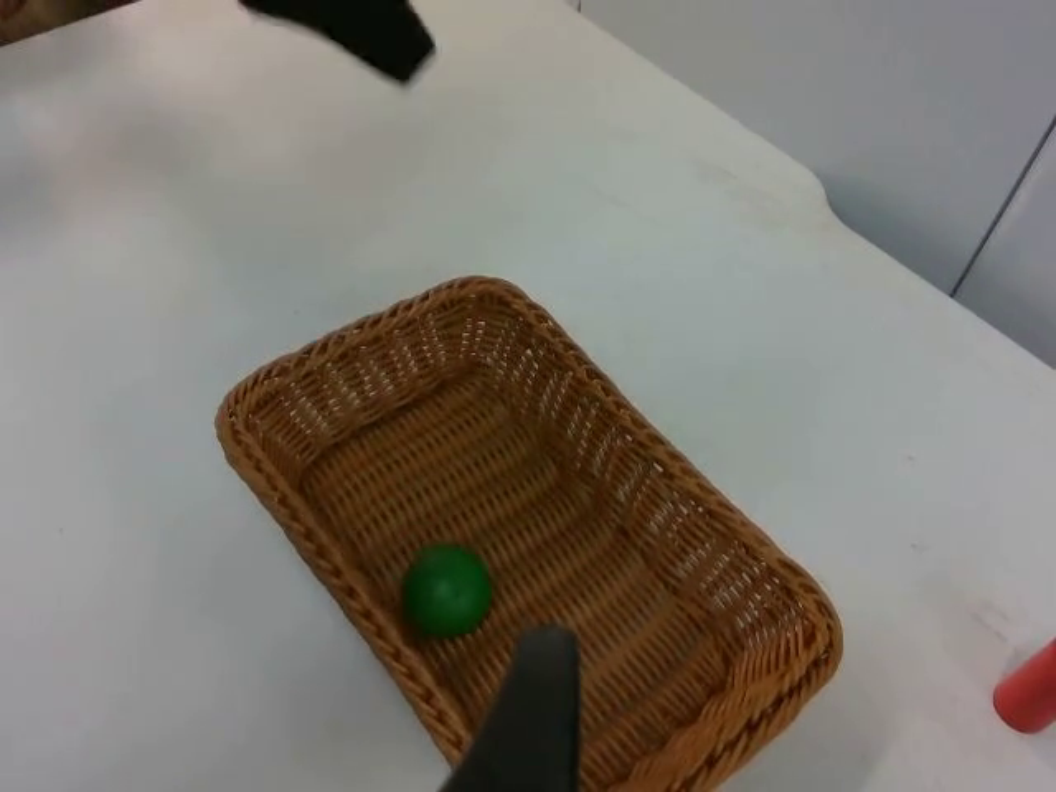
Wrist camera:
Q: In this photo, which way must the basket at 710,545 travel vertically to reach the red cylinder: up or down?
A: down
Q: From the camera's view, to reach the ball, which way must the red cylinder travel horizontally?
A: left
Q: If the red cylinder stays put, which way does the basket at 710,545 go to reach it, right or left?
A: right
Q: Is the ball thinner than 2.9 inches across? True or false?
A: true
